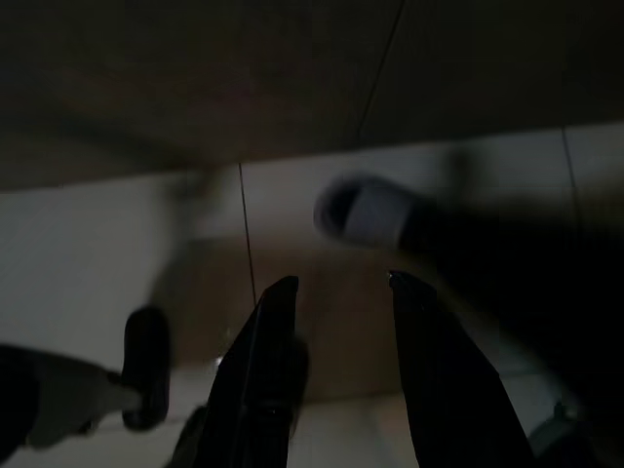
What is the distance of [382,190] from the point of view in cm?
61.9

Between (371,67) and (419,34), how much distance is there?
0.06 metres

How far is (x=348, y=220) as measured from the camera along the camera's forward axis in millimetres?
615

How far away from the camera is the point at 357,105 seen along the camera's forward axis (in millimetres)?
475

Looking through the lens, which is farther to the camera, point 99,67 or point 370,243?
point 370,243

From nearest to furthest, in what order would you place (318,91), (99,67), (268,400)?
(268,400) < (99,67) < (318,91)

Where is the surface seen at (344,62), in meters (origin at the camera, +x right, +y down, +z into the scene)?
(0.032, -0.154, 0.380)

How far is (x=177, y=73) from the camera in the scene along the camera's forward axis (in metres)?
0.36

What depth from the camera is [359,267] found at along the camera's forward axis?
653 millimetres

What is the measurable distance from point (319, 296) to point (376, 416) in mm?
210

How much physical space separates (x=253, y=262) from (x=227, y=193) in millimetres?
124

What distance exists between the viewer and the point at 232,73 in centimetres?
37.4

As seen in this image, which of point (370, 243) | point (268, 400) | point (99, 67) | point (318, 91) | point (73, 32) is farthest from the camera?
point (370, 243)

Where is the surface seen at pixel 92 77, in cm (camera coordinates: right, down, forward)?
(-19.5, -12.9, 35.1)

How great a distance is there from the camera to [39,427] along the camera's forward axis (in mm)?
340

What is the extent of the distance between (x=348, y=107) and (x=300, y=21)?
171mm

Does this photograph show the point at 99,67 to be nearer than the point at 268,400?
No

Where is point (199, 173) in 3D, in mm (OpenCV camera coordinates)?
(-188, -85, 665)

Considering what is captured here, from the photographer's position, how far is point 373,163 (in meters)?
0.67

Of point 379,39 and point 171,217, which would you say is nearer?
point 379,39

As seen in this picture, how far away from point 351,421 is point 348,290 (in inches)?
8.19

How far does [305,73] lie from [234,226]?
1.090ft

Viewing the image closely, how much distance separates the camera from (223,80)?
1.261 feet
